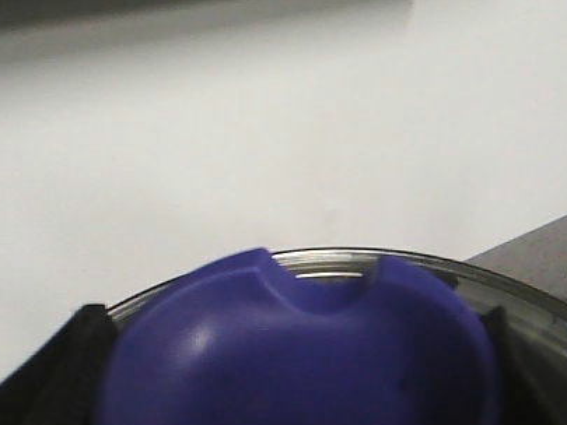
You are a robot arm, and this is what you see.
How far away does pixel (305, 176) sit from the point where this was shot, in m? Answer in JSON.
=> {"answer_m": 0.513}
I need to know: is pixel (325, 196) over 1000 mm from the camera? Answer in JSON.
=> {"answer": false}
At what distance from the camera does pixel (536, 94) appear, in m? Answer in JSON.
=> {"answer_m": 0.624}
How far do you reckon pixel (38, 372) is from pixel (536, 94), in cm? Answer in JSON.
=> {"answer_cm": 60.8}
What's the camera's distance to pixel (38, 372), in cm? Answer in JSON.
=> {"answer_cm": 9.0}
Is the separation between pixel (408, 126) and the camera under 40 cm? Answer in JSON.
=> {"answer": false}
